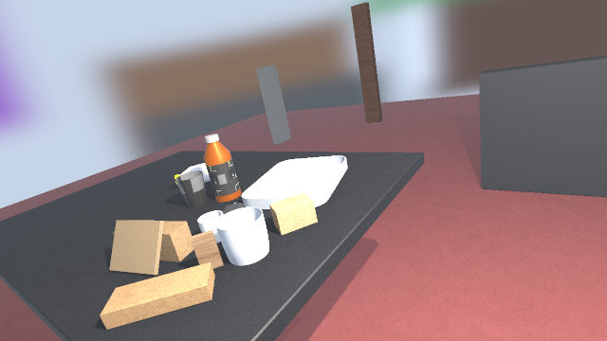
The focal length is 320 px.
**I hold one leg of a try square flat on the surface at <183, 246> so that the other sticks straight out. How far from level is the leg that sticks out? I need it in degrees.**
0 deg

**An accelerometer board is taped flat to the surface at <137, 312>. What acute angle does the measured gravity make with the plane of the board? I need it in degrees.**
0 deg

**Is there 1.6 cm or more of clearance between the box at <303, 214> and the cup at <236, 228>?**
yes

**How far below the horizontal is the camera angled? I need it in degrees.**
19 deg

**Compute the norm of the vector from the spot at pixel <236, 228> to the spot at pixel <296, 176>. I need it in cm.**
29.9 cm

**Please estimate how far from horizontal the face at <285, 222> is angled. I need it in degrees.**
90 deg

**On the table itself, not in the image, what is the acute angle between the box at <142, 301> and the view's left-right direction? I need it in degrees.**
11 deg

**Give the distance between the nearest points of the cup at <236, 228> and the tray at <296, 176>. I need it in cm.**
11.5 cm

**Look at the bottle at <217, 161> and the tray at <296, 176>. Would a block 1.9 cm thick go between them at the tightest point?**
yes

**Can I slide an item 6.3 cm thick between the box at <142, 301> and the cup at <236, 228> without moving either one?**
no

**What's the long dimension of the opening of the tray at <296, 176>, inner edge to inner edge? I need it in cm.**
24.1 cm

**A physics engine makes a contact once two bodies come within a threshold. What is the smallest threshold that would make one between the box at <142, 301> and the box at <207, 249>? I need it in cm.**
1.8 cm

